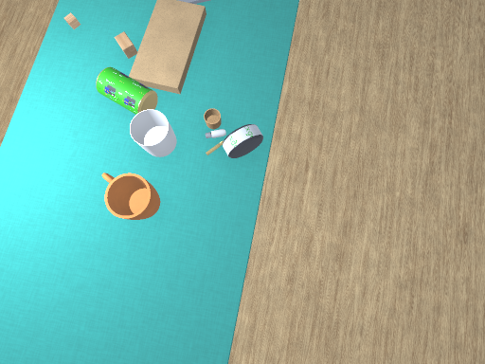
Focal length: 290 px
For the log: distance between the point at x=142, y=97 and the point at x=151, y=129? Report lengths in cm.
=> ~7.6 centimetres.
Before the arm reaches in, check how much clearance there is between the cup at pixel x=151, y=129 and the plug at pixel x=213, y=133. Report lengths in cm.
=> ~6.7 centimetres.
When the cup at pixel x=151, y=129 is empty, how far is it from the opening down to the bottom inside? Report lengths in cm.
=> ~7.6 centimetres.
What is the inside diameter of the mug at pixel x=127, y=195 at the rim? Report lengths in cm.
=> ~7.6 centimetres.
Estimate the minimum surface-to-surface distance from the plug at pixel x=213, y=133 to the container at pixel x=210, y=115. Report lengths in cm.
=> ~0.7 centimetres.
